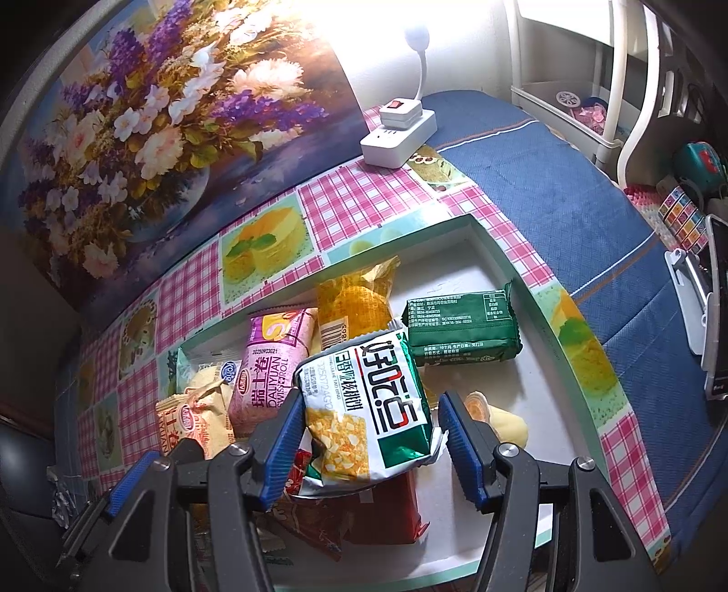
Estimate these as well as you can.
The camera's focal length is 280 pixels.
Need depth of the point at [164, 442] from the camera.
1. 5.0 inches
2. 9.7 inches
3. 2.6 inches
1
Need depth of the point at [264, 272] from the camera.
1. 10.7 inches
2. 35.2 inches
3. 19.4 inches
1
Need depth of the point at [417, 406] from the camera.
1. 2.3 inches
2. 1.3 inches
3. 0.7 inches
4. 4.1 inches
4
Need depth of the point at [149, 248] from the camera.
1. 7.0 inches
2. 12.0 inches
2
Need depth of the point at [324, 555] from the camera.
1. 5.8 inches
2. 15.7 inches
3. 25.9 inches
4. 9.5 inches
1
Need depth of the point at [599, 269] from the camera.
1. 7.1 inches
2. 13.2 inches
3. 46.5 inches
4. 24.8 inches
1
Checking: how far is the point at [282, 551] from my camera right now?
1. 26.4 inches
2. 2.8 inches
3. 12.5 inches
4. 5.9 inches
4
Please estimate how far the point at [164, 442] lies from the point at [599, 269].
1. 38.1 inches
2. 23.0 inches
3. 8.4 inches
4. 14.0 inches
4
